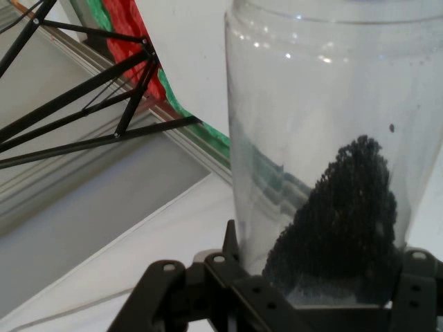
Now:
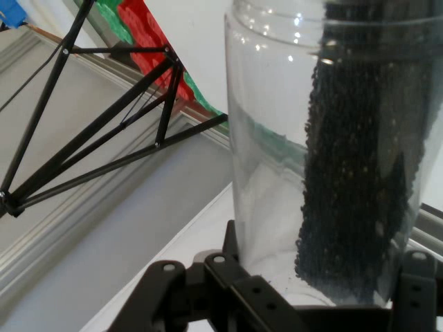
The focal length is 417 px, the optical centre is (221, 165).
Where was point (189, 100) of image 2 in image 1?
[160, 100]
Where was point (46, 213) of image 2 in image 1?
out of view
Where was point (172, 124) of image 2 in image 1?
[136, 121]
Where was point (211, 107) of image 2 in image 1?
[181, 109]
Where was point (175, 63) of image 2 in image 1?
[151, 57]
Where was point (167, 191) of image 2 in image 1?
[120, 188]
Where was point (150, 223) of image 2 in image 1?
[95, 218]
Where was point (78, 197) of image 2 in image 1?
[22, 179]
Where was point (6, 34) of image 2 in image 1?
out of view
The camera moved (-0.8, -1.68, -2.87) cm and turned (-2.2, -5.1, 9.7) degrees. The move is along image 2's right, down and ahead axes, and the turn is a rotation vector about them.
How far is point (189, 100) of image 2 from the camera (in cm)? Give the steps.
In image 1: (160, 100)
Lens distortion: small
With the camera's turn undone = (160, 100) rotated by (2.2, 5.1, -9.7) degrees = (186, 92)
Parallax in y = 92 − 100 = -8 px, too small to triangulate
Depth ≈ 109.1 cm
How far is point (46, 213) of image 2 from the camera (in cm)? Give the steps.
In image 1: out of view, so can't triangulate
Depth ≈ 109.5 cm
